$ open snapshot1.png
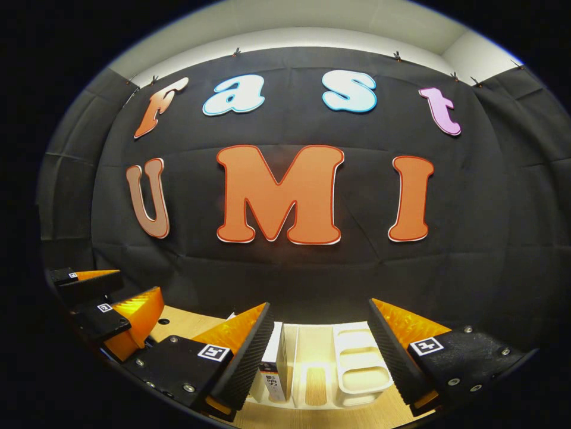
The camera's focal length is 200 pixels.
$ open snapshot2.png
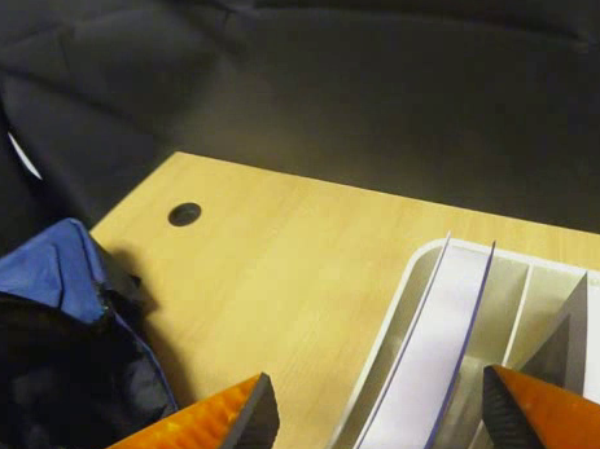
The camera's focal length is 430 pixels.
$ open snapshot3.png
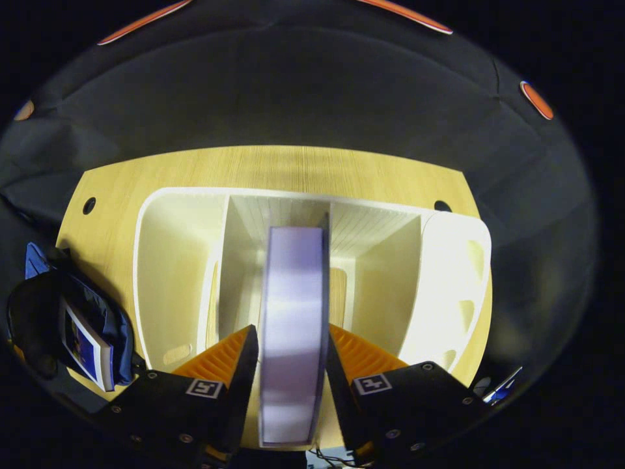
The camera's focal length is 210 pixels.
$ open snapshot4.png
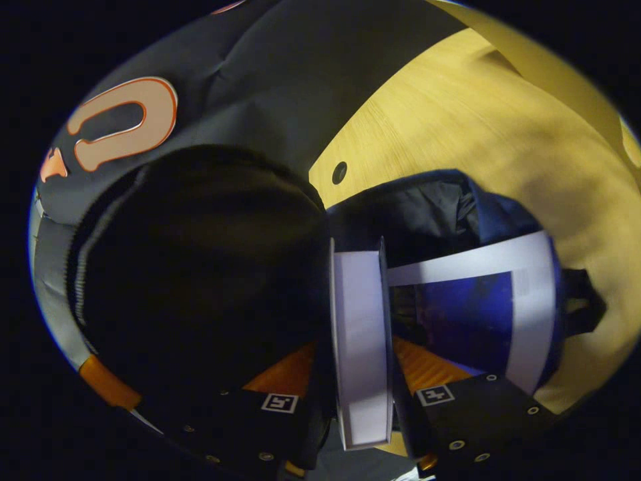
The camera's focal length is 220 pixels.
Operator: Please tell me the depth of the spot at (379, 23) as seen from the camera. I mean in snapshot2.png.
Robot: It's roughly 35.1 centimeters from the lens.
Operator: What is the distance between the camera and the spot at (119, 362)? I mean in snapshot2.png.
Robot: Depth: 40.1 centimeters.
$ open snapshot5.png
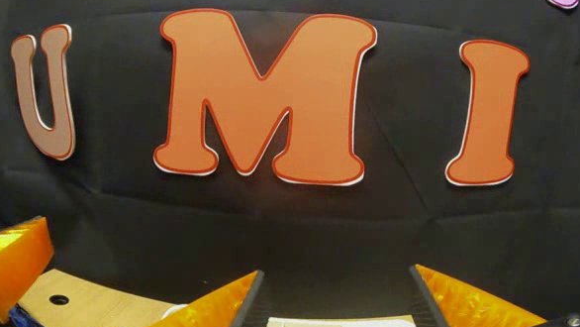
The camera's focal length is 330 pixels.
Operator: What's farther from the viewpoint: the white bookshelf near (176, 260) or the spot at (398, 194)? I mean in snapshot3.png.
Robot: The spot at (398, 194), by depth.
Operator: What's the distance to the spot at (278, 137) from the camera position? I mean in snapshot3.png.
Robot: Maybe 35.3 centimeters.
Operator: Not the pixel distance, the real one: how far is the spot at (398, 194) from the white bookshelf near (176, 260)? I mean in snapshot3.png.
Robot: Around 40.5 centimeters.
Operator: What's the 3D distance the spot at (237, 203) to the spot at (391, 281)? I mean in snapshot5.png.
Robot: Somewhere around 35.7 centimeters.
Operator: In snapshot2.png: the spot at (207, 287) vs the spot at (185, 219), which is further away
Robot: The spot at (185, 219), it's more distant.
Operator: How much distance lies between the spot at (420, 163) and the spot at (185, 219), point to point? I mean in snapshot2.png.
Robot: Around 35.6 centimeters, point to point.
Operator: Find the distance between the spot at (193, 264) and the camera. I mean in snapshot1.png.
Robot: It's roughly 59.4 centimeters from the lens.
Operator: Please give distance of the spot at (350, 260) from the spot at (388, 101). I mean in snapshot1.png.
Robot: approx 66.2 centimeters
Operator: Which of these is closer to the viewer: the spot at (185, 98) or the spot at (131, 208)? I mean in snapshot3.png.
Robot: Going with the spot at (185, 98).
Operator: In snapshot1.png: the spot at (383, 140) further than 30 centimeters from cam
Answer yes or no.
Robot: yes
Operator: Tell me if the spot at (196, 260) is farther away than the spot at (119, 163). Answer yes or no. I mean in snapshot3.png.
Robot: no
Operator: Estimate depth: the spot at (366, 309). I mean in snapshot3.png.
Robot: Maybe 24.6 centimeters.
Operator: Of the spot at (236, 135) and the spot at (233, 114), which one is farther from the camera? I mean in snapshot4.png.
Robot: Probably the spot at (236, 135).
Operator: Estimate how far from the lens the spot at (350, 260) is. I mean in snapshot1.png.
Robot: That's 54.2 centimeters.
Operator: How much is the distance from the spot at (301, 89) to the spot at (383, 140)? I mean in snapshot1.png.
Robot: About 35.4 centimeters apart.
